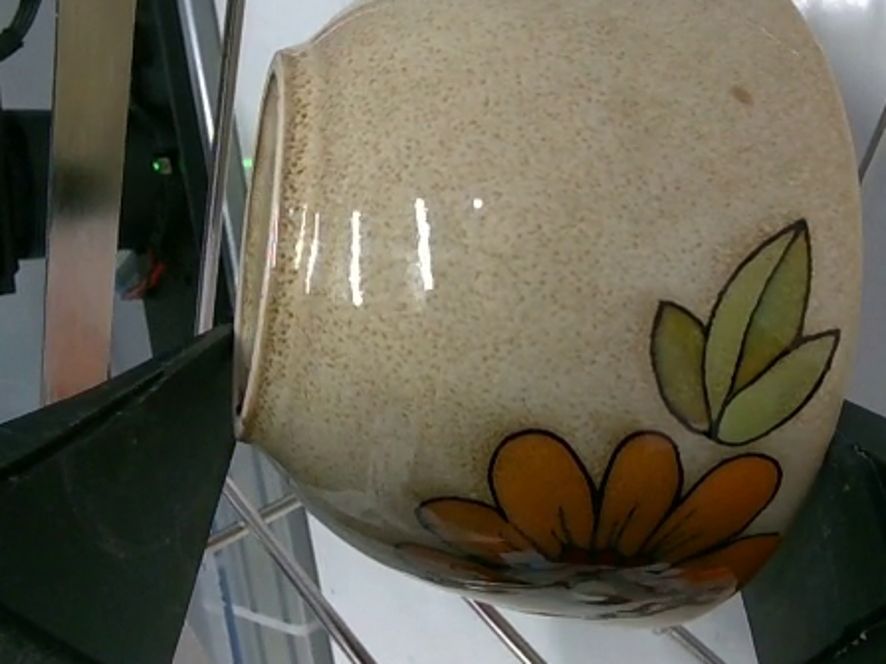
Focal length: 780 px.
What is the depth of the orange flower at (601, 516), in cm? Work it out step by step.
Physical size ≈ 4.0 cm
Opposite edges: (419, 513), (752, 519)
Apparent size = sqrt((752 - 419)^2 + (519 - 513)^2) = 333 px
Depth = focal length * physical size / apparent size = 780 * 4.0 / 333 = 9.4 cm
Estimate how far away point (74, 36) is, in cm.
13.1
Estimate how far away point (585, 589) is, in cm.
9.7
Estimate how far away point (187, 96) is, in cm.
33.4
